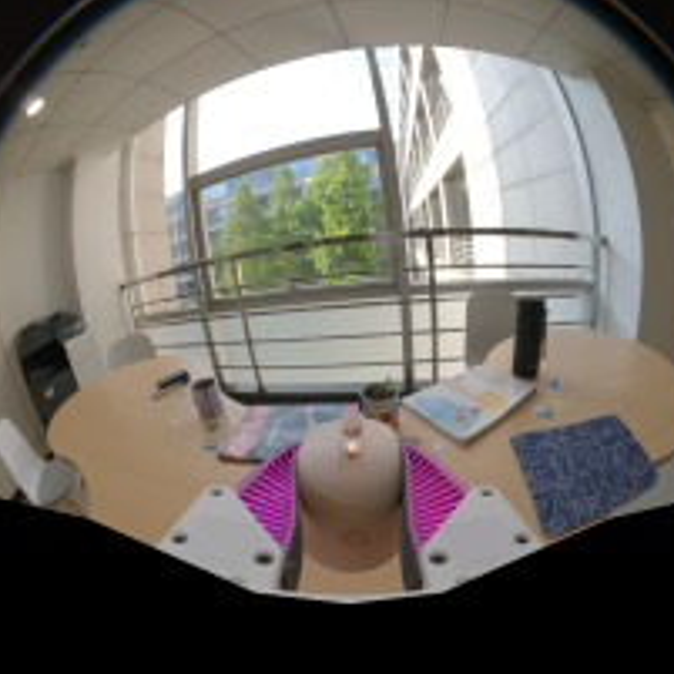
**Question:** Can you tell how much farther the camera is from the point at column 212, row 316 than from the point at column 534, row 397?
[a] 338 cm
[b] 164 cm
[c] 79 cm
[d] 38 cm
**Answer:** b

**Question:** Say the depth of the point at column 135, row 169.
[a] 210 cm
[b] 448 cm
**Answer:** a

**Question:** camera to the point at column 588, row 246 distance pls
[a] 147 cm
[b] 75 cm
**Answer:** a

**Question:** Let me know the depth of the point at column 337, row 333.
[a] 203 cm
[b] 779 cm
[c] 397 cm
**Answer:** a

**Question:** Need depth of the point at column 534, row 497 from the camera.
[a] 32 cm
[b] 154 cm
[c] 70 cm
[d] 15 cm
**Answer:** a

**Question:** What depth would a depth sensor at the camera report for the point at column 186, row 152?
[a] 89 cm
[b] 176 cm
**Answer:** b

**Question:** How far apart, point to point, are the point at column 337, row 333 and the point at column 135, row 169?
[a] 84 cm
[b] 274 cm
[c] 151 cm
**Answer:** b

